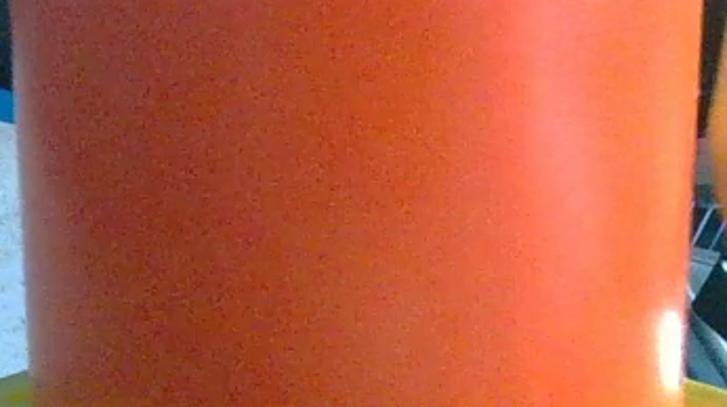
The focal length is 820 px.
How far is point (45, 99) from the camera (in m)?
0.053
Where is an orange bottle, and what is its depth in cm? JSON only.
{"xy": [356, 53], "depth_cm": 4.5}
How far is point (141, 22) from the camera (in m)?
0.048
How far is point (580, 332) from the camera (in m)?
0.051
